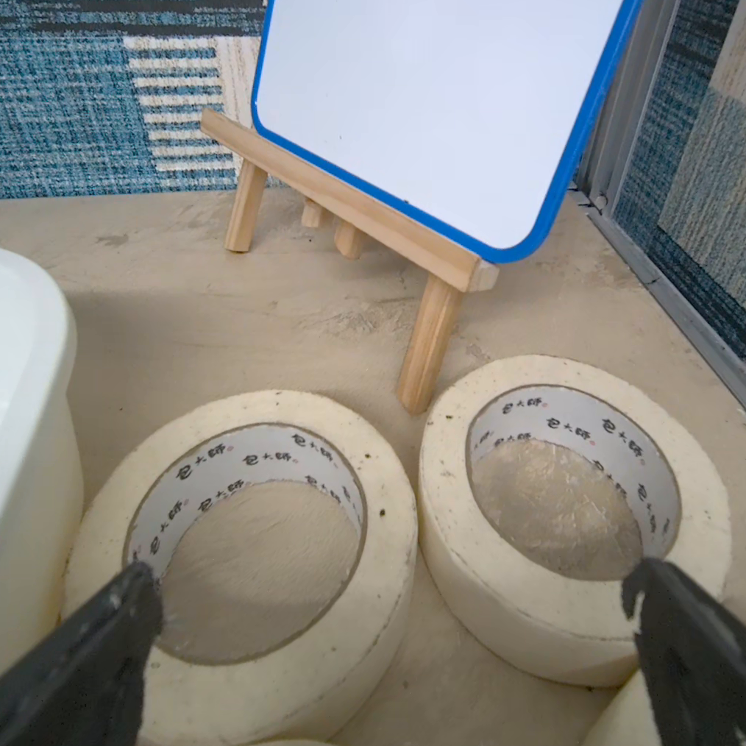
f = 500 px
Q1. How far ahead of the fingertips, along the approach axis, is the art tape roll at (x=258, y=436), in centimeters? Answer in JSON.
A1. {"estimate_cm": 10.0}

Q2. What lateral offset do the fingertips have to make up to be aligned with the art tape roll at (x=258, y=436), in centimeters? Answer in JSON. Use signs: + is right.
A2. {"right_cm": -6.0}

